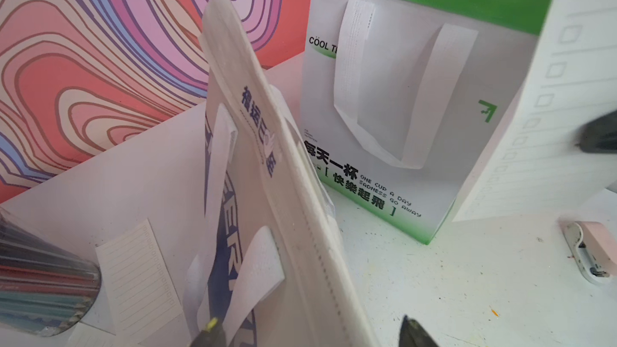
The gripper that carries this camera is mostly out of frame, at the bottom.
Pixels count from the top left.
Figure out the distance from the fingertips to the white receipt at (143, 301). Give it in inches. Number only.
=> 13.0
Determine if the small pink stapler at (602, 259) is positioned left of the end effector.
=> no
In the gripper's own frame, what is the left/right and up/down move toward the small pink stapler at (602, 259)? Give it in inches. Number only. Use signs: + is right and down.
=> 12.6, 5.2
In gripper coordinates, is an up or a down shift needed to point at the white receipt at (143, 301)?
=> down
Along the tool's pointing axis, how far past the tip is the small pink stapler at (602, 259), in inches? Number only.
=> 6.9
